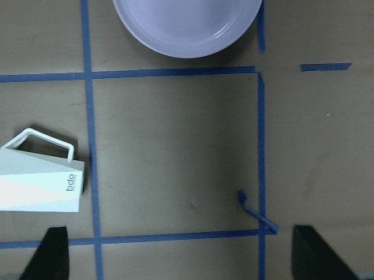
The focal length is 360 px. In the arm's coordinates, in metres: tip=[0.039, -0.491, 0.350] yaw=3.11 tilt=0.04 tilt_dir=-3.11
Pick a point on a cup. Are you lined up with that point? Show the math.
Cup: at (35, 191)
Going straight down, the gripper lands at: (151, 114)
Error right in the image: about -0.145 m
Error up in the image: about -0.082 m
Image right, in the arm's axes = (cos(yaw), sin(yaw)) = (cos(3.11), sin(3.11)) = (-1.000, 0.032)
Image up, in the arm's axes = (-sin(yaw), cos(yaw)) = (-0.032, -1.000)
Move = error right * image right + error up * image up = -0.145 * (-1.000, 0.032) + (-0.082) * (-0.032, -1.000) = (0.148, 0.077) m
New position = tip + move = (0.039, -0.491) + (0.148, 0.077) = (0.187, -0.414) m
Distance to move = sqrt(0.148^2 + 0.077^2) = 0.167 m
Lined up (within 0.02 m)? 0.167 >= 0.02, so no
